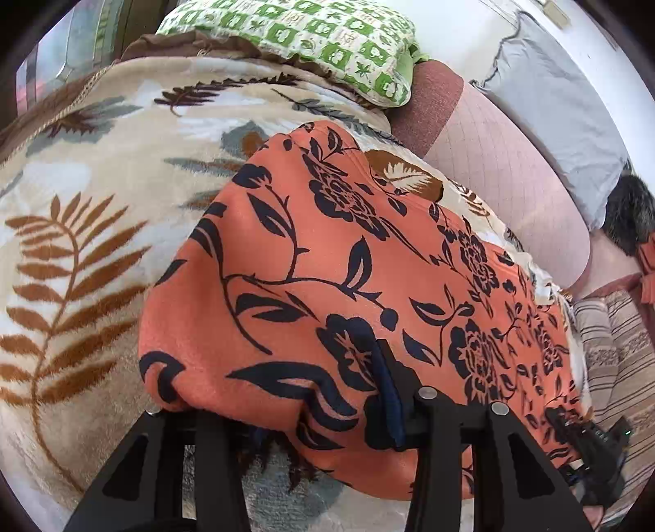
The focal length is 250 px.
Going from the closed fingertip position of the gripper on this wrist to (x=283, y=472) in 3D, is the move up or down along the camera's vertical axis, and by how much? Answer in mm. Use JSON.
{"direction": "down", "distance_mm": 53}

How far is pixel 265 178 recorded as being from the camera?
5.30 inches

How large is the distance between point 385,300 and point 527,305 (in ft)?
0.85

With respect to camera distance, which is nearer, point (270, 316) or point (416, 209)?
point (270, 316)

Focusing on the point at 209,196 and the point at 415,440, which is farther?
the point at 209,196

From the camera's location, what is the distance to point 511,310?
0.23m

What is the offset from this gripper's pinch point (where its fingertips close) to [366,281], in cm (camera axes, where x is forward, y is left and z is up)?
(0.8, -2.2, 3.5)

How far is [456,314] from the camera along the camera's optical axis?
0.17m

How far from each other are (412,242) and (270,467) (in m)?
0.18

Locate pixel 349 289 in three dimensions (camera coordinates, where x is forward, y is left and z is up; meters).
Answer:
(0.131, -0.012, -0.004)

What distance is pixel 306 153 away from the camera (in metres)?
0.17

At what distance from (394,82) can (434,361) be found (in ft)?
1.25

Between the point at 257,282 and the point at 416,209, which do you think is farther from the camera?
the point at 416,209

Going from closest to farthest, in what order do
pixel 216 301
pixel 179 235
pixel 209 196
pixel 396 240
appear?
pixel 216 301, pixel 179 235, pixel 209 196, pixel 396 240

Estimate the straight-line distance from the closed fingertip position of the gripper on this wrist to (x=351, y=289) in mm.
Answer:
33

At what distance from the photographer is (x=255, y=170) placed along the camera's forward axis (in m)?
0.13

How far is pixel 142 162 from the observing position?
0.14 m

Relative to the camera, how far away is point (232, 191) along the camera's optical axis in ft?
0.40

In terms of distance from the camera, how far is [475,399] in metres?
0.13

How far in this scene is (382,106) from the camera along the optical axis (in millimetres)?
318

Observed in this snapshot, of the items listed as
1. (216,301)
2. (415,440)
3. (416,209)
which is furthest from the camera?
(416,209)

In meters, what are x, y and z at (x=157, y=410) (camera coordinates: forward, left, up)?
(0.063, 0.057, -0.044)

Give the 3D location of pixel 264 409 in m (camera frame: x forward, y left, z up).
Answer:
(0.074, 0.021, -0.043)

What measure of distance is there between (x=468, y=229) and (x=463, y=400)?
201mm

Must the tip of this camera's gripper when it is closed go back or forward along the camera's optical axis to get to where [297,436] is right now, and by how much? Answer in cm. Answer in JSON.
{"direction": "back", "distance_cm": 5.0}

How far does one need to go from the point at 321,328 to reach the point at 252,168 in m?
0.10

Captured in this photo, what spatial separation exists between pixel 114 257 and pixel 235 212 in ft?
0.24
